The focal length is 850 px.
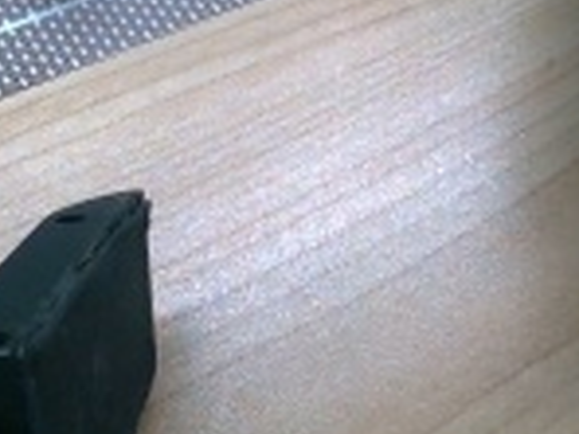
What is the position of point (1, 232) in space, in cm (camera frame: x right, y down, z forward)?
(-3.8, 0.2, 11.4)

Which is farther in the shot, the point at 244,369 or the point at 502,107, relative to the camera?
the point at 502,107

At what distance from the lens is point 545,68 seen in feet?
0.433

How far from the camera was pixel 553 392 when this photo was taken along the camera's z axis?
106 millimetres

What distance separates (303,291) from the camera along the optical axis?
11.2 centimetres

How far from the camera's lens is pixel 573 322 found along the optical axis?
0.363 feet

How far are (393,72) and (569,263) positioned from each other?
0.040 meters

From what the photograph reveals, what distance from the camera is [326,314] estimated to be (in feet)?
0.362

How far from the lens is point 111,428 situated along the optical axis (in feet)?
0.267

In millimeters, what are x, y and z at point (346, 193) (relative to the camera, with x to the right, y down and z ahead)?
(8, -3, 119)

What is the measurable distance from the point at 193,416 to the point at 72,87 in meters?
0.053

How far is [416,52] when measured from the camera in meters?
0.132

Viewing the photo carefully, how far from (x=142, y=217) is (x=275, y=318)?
0.028 m

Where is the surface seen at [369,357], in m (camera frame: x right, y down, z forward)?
(0.010, 0.018, 0.107)

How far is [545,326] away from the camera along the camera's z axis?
110mm

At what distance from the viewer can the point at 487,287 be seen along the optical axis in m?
0.113

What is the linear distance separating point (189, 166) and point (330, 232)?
0.073 ft

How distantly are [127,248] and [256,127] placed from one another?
44 millimetres
